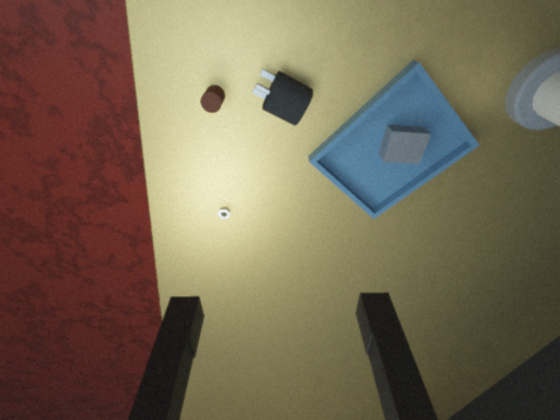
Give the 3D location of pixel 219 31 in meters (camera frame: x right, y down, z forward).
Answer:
(-0.065, -0.192, 0.323)

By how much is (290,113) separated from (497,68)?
0.800ft

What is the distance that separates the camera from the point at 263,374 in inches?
31.49

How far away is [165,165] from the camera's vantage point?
42.1 centimetres

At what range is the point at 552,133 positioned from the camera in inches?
15.48

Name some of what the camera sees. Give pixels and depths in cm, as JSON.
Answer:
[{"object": "block", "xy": [404, 143], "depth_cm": 37.4}, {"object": "cylinder", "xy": [212, 98], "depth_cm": 33.6}, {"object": "plug", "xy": [284, 96], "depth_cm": 32.9}, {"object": "tray", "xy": [366, 132], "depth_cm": 38.9}, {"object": "nut", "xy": [224, 214], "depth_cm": 47.0}]

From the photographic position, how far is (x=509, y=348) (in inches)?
28.32

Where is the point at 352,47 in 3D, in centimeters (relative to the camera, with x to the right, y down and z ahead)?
(8.0, -18.0, 33.2)

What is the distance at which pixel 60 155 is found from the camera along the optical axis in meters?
1.228

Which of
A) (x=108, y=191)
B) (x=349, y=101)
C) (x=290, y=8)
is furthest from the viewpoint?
(x=108, y=191)

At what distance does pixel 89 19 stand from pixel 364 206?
1061 mm

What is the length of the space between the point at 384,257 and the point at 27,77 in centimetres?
130.1

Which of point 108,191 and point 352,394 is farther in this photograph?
point 108,191

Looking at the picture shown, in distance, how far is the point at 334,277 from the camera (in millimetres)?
564

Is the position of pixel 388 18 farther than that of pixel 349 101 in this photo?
No

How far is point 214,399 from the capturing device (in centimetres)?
89.7

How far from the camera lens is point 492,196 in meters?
0.453

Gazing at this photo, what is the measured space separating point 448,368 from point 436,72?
758 mm
